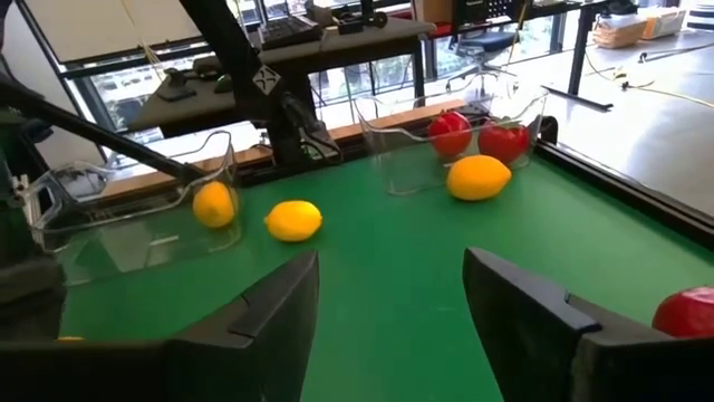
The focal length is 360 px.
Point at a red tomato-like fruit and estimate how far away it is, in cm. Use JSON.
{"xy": [683, 319], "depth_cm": 23.8}
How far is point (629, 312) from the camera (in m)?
0.309
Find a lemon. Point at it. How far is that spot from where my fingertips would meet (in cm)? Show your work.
Where the fingertips would meet: at (399, 262), depth ~ 10.9 cm
Lemon: at (480, 176), depth ~ 45.3 cm
Ahead = object depth - fingertip depth = 45.3 - 10.9 = 34.4 cm
Right of the fingertips ~ 13.4 cm
Down from the fingertips ~ -4.8 cm
Distance = sqrt(ahead**2 + right**2 + down**2) = sqrt(34.4**2 + 13.4**2 + (-4.8)**2) = 37.2 cm
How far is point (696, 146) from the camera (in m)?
2.152
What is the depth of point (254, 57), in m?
0.520
